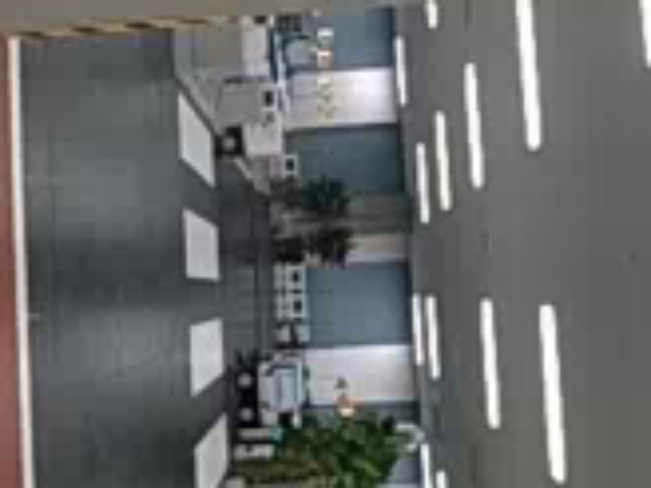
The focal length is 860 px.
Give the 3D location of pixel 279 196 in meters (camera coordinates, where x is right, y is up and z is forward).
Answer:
(-0.547, 0.545, 9.841)

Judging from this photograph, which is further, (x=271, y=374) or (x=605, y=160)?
(x=271, y=374)

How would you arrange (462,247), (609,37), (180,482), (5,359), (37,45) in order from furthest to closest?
(462,247) > (180,482) > (609,37) > (37,45) > (5,359)

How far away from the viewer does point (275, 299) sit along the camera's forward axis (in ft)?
32.71

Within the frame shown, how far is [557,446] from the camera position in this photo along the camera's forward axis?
6.33 meters

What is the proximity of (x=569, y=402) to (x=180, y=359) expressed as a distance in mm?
2715

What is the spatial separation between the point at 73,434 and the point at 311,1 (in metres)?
2.05

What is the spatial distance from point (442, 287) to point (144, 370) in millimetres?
4633

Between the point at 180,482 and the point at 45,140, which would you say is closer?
the point at 45,140

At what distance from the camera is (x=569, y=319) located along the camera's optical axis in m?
5.96

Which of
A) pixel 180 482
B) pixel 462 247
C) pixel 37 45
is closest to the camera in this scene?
pixel 37 45

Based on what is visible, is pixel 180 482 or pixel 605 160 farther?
pixel 180 482

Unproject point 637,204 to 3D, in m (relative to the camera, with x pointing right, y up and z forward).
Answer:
(1.582, 0.206, 4.611)

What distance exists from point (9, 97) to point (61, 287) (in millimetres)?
870

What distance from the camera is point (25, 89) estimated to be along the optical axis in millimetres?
3209

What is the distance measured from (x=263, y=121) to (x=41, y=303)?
18.168 feet

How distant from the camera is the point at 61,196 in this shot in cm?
359.2

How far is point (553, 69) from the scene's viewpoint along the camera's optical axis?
5.95 meters

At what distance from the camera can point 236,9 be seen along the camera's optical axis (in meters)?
2.81

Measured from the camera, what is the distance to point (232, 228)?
9266 mm

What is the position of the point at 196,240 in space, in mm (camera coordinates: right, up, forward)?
(-1106, 35, 7228)

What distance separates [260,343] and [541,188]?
173.92 inches

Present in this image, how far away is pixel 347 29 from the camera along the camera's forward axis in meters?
9.83
